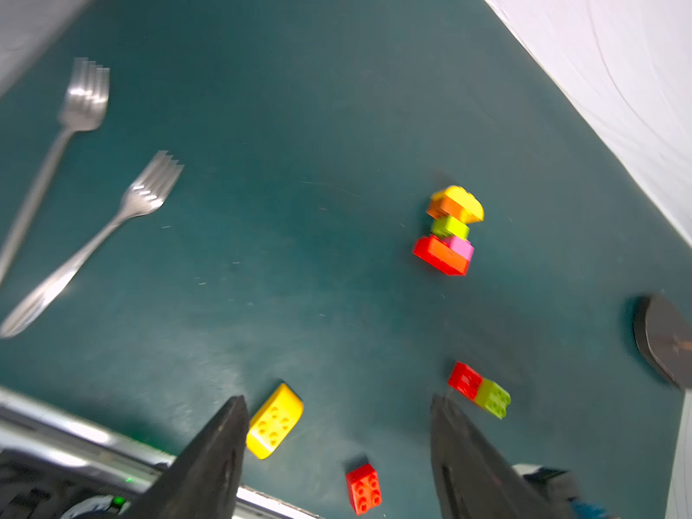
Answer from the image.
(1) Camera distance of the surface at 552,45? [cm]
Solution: 45.5
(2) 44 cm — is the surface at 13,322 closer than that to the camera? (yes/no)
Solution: yes
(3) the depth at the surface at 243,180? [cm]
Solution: 31.0
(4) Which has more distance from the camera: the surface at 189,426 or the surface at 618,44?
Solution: surface at 618,44
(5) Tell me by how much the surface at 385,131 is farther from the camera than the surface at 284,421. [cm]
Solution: 8.3
